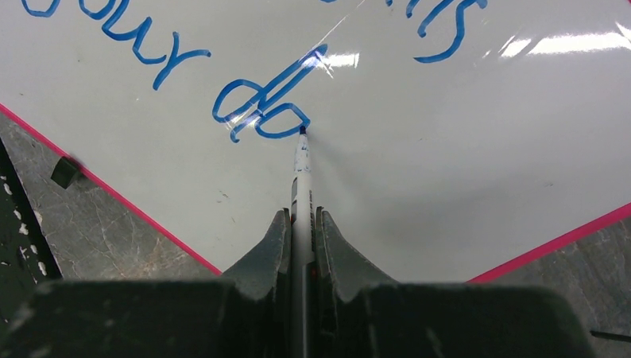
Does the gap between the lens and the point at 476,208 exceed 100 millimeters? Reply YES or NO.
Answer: YES.
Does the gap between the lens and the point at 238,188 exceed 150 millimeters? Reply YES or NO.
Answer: YES.
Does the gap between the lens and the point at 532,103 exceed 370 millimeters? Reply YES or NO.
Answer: NO.
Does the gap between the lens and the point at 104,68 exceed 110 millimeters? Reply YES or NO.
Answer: YES.
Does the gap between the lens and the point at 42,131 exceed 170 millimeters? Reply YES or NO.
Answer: YES.
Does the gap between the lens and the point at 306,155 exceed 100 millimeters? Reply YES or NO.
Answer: YES.
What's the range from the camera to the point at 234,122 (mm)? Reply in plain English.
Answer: The point at 234,122 sits about 192 millimeters away.
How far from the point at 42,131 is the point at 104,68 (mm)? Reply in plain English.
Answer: Roughly 85 millimeters.
